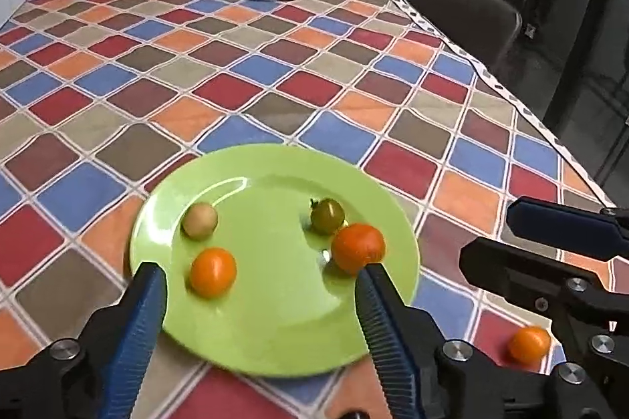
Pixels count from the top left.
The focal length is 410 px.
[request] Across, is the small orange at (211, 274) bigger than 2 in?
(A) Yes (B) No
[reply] B
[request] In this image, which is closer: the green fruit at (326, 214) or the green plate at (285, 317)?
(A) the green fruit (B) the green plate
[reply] B
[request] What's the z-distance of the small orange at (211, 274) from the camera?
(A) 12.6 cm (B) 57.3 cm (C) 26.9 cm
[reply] C
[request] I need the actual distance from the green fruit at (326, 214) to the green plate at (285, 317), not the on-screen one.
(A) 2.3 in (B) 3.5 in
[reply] B
